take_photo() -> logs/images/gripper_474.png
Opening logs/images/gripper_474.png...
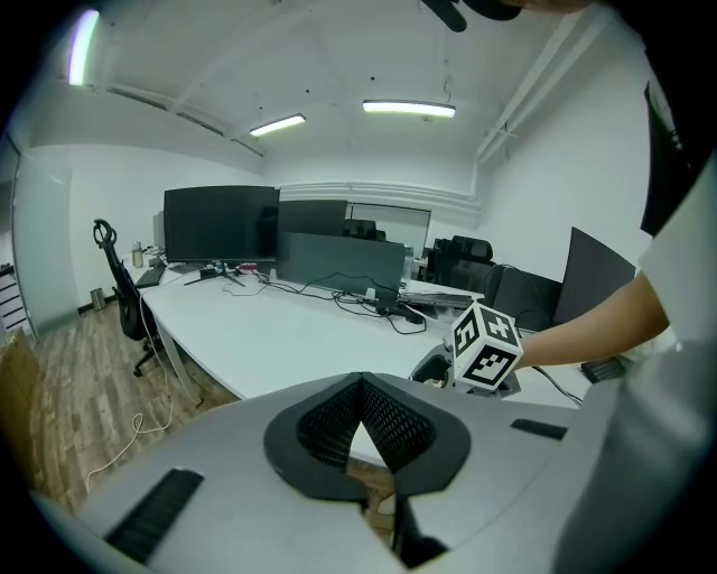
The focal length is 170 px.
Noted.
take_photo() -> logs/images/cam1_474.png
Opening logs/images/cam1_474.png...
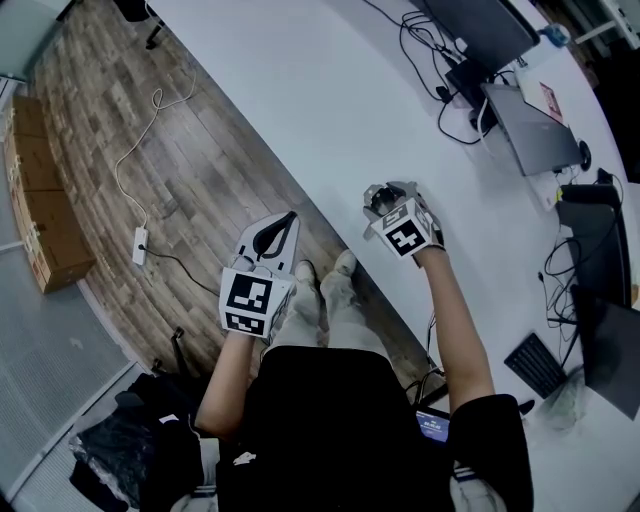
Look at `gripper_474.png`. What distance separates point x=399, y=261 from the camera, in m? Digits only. 0.68
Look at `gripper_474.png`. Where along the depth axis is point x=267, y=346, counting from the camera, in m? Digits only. 0.38
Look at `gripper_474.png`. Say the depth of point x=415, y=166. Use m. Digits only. 2.77
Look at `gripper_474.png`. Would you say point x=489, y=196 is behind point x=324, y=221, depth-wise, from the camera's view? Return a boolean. true
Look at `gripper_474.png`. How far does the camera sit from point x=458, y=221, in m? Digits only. 3.00
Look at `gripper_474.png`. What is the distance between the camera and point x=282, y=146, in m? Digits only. 3.33
